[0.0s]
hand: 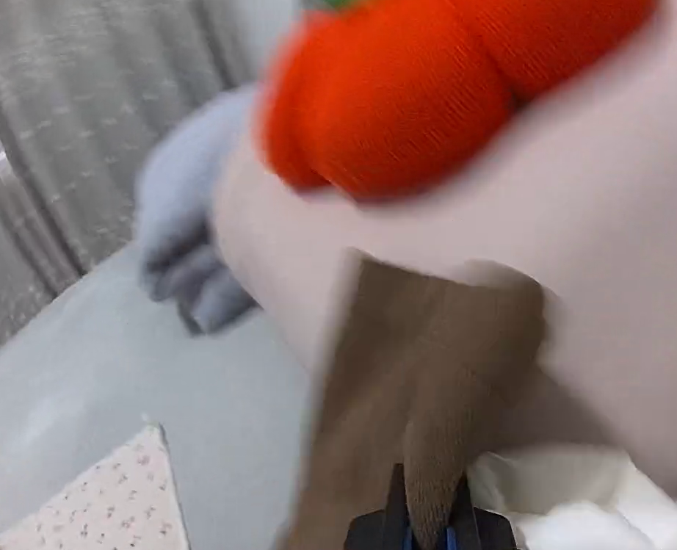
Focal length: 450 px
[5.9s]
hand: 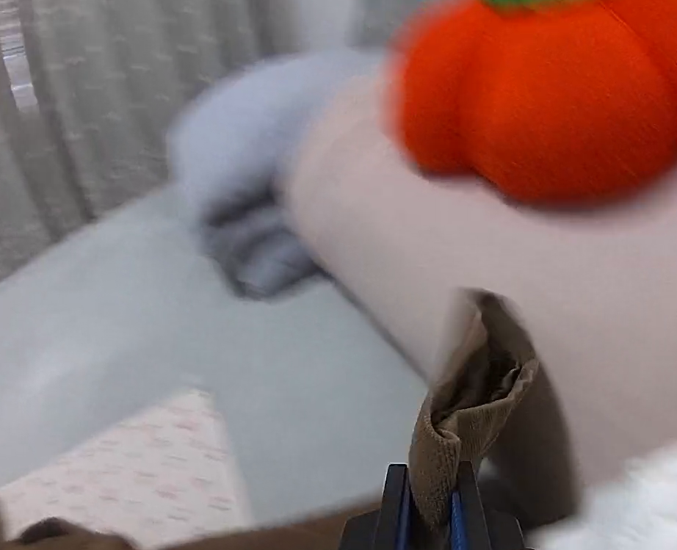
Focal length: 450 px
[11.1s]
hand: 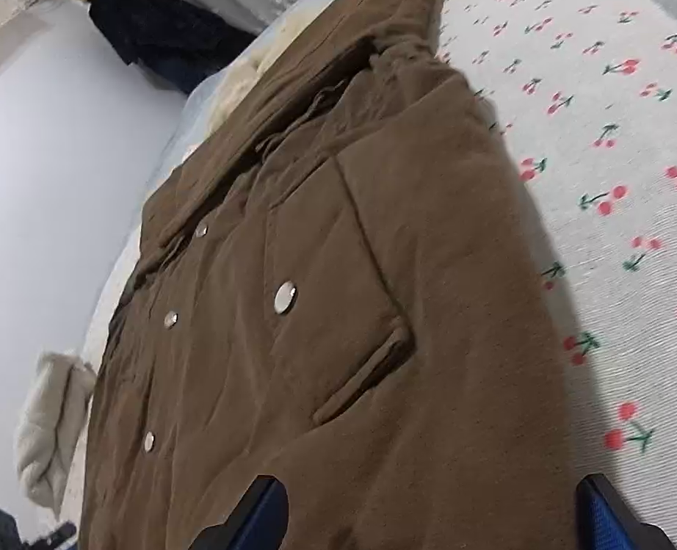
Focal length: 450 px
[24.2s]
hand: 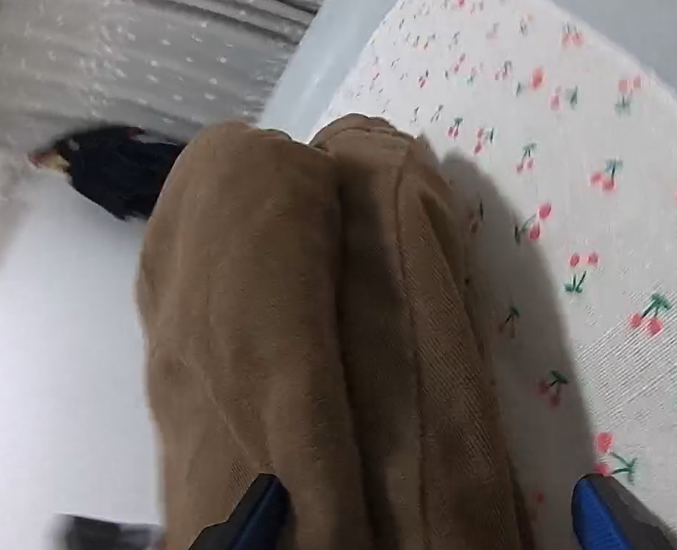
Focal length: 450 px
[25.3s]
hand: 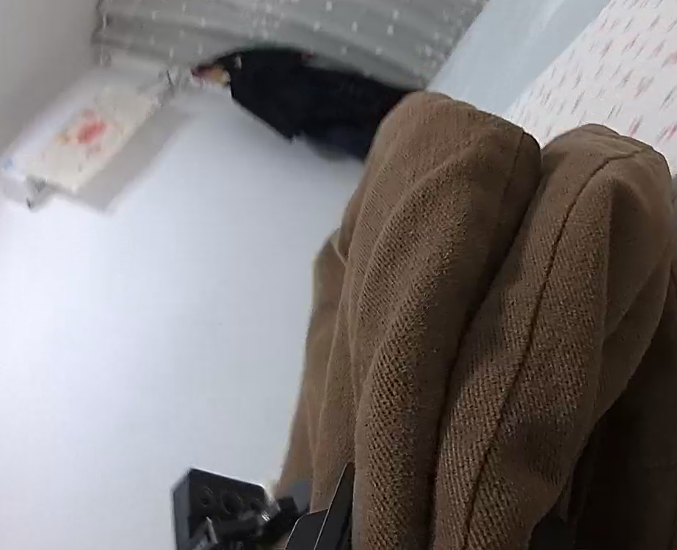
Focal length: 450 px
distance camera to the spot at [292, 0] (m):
2.2
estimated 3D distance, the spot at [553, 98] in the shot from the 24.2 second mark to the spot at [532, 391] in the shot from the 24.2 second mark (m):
0.1
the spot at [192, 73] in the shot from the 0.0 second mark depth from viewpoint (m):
2.0
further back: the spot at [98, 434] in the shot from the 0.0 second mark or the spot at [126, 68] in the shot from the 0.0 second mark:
spot at [126, 68] in the shot from the 0.0 second mark
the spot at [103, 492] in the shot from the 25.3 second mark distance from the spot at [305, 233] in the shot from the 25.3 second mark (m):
1.5
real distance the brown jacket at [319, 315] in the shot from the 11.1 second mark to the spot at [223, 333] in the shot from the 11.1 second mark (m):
0.1
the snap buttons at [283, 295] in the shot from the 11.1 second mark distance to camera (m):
0.2
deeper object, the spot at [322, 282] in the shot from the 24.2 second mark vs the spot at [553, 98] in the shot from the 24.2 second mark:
spot at [553, 98] in the shot from the 24.2 second mark
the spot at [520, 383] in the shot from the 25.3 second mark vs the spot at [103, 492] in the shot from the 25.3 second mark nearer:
spot at [520, 383] in the shot from the 25.3 second mark
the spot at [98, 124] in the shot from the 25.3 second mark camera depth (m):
2.2
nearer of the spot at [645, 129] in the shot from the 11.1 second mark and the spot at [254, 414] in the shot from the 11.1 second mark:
spot at [645, 129] in the shot from the 11.1 second mark
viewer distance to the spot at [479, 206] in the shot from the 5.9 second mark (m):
0.3
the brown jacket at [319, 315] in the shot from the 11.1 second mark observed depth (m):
0.2
